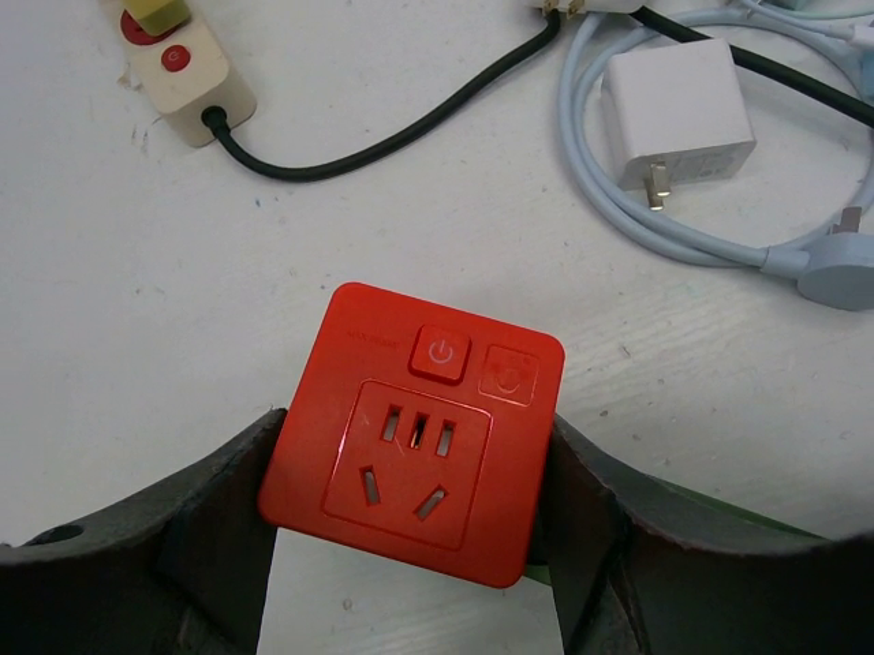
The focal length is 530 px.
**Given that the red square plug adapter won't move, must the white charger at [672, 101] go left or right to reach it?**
left

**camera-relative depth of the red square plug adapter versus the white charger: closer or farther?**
closer

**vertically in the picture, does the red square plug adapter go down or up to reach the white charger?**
up

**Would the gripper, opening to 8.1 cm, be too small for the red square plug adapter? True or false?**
false

